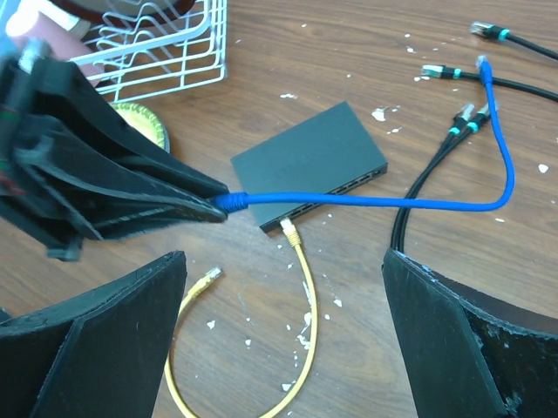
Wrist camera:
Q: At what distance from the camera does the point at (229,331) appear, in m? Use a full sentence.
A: The point at (229,331) appears at a camera distance of 0.372 meters.
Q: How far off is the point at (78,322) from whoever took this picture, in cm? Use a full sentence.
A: Measured from the camera, the point at (78,322) is 7.3 centimeters away.
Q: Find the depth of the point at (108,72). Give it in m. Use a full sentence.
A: From the viewpoint of this photo, the point at (108,72) is 0.504 meters away.
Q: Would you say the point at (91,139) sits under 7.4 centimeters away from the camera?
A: No
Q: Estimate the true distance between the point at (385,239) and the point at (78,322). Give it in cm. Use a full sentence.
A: The point at (385,239) and the point at (78,322) sit about 33.5 centimeters from each other.
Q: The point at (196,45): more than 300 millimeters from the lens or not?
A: Yes
